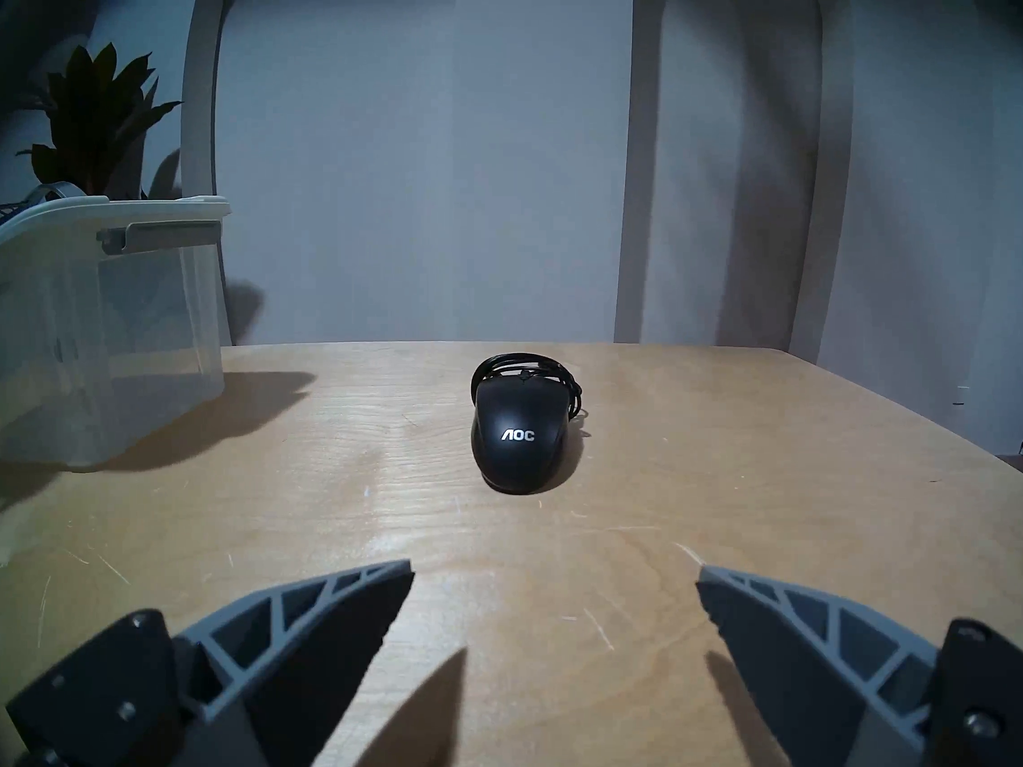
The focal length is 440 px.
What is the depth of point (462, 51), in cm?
104.9
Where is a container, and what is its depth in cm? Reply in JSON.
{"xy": [134, 311], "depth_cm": 24.4}
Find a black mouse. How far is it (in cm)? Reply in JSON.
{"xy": [526, 398], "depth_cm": 25.2}
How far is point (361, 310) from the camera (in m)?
1.423
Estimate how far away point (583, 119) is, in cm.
114.2
